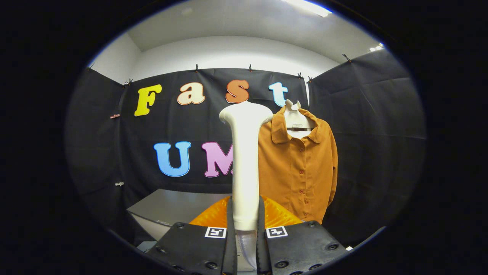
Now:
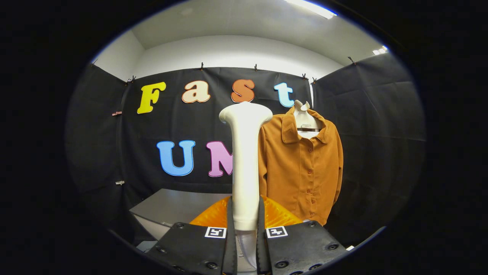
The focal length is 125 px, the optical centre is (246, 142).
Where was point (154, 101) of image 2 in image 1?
[150, 103]
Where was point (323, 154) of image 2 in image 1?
[315, 154]
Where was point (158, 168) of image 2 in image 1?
[155, 169]
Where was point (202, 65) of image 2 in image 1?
[197, 67]
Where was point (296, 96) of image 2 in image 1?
[292, 95]
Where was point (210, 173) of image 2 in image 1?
[206, 174]
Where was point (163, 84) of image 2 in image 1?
[159, 86]
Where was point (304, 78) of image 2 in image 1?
[299, 77]
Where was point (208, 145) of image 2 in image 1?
[203, 146]
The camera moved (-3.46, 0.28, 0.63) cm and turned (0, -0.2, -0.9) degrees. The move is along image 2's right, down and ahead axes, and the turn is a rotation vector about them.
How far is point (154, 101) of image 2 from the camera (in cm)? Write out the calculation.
In image 1: (150, 103)
Lens distortion: too large to triangulate
Depth ≈ 77.8 cm
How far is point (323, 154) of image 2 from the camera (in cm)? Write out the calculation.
In image 1: (315, 154)
Lens distortion: too large to triangulate
Depth ≈ 45.1 cm
